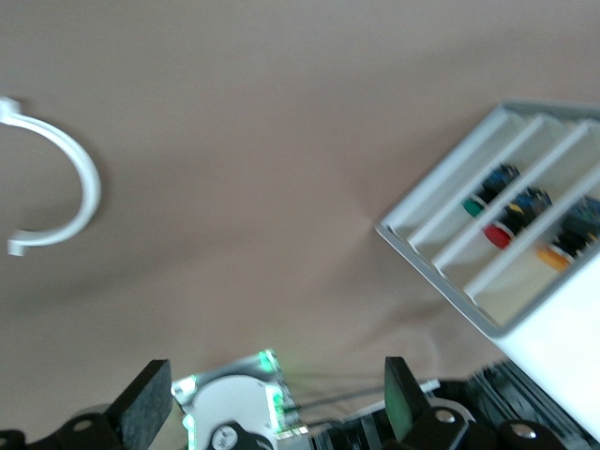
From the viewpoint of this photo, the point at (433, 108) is 54 centimetres away.
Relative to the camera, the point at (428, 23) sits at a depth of 48 centimetres.
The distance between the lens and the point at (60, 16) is 39 centimetres.
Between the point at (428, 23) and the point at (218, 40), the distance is 28 centimetres.
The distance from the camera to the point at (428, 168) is 58 centimetres.
